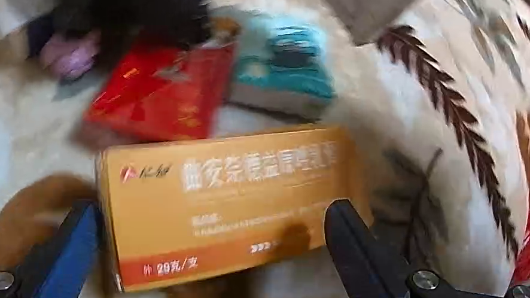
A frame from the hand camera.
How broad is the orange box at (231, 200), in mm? roughly 47 millimetres
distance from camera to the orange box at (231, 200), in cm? Looks like 12.3 centimetres.
